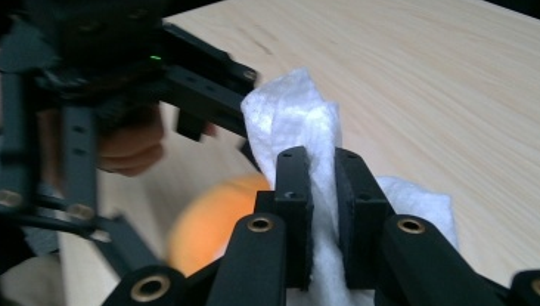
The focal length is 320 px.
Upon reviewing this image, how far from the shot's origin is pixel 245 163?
0.946 feet

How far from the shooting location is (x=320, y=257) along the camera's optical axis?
0.264 feet

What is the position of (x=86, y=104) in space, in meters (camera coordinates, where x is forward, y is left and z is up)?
(0.142, 0.080, 0.021)

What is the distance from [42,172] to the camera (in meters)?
0.131

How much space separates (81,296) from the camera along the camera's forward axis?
217 mm

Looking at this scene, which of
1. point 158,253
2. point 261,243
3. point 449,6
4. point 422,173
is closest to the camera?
point 261,243

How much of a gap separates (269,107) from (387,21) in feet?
1.307

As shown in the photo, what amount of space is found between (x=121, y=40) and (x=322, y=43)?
12.49 inches

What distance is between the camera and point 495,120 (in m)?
0.292

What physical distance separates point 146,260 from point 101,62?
0.092m

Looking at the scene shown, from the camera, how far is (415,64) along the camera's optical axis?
1.206 feet

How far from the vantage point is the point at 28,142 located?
0.127 m

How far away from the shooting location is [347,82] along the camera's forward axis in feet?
1.167

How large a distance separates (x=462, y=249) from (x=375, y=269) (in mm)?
179

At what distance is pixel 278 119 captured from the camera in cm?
11.9

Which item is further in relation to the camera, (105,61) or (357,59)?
(357,59)

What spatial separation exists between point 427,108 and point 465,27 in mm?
195

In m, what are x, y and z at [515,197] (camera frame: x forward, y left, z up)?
(0.234, -0.187, -0.034)

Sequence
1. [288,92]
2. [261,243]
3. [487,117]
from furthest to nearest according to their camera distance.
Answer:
[487,117]
[288,92]
[261,243]

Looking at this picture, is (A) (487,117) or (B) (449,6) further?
(B) (449,6)

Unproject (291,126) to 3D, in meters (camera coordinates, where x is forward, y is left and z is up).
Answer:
(0.116, -0.008, 0.010)

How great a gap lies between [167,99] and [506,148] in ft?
0.913

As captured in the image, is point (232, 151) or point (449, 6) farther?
point (449, 6)
